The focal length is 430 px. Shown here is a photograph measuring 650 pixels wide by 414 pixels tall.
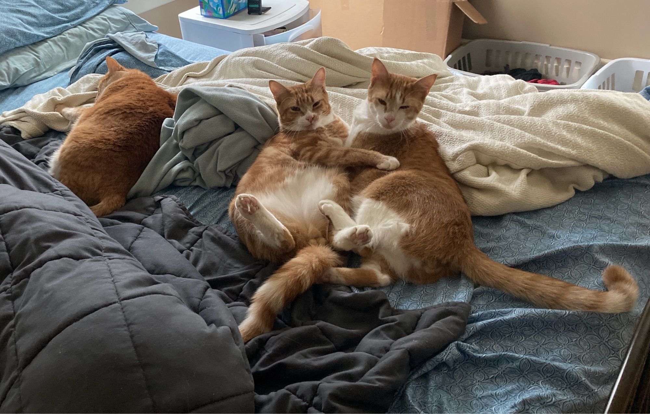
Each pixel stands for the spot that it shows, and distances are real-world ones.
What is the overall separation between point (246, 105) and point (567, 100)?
1152 millimetres

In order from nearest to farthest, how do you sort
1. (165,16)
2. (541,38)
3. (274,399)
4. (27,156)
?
(274,399), (27,156), (541,38), (165,16)

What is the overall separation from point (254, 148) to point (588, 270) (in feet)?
3.86

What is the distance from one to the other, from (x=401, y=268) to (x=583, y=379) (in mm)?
503

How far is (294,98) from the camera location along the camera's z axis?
5.26 feet

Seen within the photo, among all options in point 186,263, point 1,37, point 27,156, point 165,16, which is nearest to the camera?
point 186,263

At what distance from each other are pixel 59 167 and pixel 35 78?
46.0 inches

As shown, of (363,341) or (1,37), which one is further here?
(1,37)

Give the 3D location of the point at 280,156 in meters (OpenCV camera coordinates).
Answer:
(-0.16, -0.18, 1.53)

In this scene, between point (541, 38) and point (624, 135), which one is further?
point (541, 38)

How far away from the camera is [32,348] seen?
797 mm

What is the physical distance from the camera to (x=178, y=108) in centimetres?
164

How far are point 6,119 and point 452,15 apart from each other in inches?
99.9

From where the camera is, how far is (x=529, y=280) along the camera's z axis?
1088 millimetres

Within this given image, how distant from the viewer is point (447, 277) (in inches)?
48.3

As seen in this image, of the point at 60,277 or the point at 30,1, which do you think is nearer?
the point at 60,277

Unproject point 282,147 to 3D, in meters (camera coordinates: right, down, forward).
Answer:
(-0.15, -0.22, 1.57)

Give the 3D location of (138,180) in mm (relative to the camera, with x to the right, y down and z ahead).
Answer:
(-701, -99, 1616)

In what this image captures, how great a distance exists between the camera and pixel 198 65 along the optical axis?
2.17 meters

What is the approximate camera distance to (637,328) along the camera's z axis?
2.77ft

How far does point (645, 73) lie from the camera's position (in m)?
2.42

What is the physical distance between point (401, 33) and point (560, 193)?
1971 millimetres

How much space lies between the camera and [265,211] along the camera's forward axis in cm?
125
